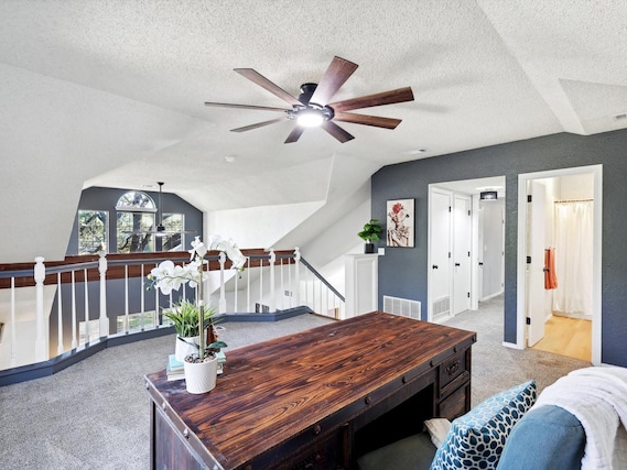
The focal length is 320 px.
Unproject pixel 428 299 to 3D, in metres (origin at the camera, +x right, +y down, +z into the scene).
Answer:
(1.69, 0.96, 4.77)

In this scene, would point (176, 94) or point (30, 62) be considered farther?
point (176, 94)

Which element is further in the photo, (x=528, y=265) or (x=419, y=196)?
(x=419, y=196)

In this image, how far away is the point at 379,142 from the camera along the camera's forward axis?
13.2 ft

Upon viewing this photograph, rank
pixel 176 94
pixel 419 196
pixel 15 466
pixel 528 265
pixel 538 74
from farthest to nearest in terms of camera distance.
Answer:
pixel 419 196 > pixel 528 265 > pixel 176 94 > pixel 538 74 > pixel 15 466

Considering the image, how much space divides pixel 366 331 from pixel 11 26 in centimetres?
268

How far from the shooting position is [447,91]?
257 cm

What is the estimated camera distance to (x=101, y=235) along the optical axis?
7567mm

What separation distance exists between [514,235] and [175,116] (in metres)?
3.99

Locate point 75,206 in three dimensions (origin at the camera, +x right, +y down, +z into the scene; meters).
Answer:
(-2.69, -0.33, 3.68)

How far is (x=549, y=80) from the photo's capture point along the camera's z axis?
220cm

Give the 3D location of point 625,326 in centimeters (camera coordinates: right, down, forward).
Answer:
(306, 90, 318)

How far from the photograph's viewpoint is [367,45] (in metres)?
1.95

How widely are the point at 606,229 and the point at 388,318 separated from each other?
2.66 metres

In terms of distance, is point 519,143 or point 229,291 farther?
point 229,291

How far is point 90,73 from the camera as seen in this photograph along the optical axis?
7.59ft

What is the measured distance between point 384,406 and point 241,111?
8.97 ft

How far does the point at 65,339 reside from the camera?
6.88m

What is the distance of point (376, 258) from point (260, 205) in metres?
2.76

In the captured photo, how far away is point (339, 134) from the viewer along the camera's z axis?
2.75m

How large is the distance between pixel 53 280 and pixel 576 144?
6.32 meters

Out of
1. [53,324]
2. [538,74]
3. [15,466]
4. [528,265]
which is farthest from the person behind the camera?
[53,324]

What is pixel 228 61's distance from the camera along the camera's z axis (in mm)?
2126
